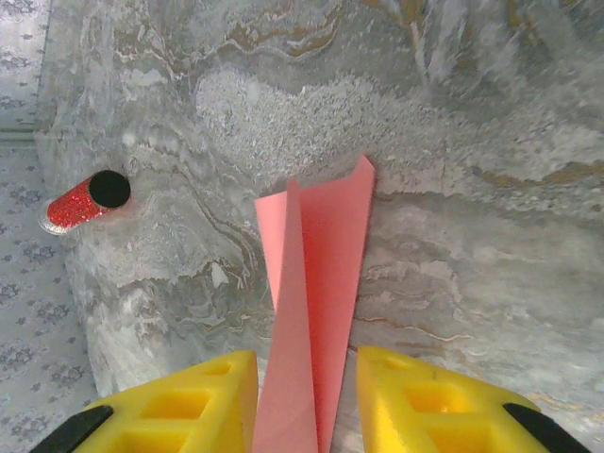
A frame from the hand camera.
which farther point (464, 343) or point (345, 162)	point (345, 162)
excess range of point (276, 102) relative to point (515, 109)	78 millimeters
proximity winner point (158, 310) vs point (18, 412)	point (158, 310)
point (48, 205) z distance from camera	476 millimeters
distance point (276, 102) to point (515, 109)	114 millimeters
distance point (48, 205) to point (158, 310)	249 millimeters
